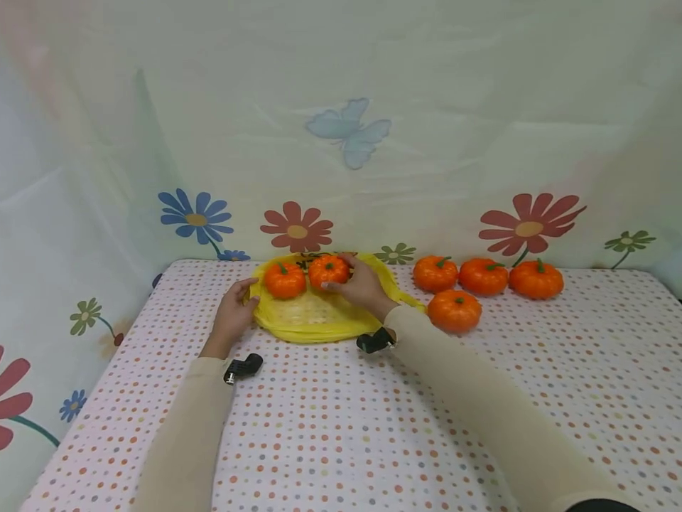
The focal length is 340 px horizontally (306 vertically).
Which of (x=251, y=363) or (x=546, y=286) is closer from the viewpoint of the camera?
(x=251, y=363)

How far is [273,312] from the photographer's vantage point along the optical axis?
2.137 feet

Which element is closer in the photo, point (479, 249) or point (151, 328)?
point (151, 328)

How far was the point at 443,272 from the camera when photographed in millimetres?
662

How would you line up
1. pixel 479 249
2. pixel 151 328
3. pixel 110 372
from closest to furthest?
1. pixel 110 372
2. pixel 151 328
3. pixel 479 249

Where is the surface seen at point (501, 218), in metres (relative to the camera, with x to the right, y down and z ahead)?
(0.286, -0.075, 0.649)

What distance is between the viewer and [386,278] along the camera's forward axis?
0.659 meters

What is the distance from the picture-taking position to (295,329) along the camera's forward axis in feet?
1.981

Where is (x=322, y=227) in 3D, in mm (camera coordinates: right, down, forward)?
(-38, -62, 671)

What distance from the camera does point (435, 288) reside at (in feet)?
2.164

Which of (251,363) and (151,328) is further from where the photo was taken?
(151,328)

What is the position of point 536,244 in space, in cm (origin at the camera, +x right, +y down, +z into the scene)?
(36.7, -2.4, 68.8)

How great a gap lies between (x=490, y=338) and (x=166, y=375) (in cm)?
55.9

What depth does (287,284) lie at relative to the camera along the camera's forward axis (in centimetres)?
64.6

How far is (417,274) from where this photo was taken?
0.692 m

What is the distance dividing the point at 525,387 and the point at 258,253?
0.555 meters

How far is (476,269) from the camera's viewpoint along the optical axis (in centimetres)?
66.7

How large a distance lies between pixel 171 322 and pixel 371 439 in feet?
1.407

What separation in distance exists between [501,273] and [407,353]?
28.5 centimetres

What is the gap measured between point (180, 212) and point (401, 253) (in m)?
0.468

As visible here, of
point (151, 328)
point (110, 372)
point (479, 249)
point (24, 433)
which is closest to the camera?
point (24, 433)

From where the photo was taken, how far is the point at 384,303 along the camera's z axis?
535 millimetres

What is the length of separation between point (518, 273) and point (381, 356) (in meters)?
0.317
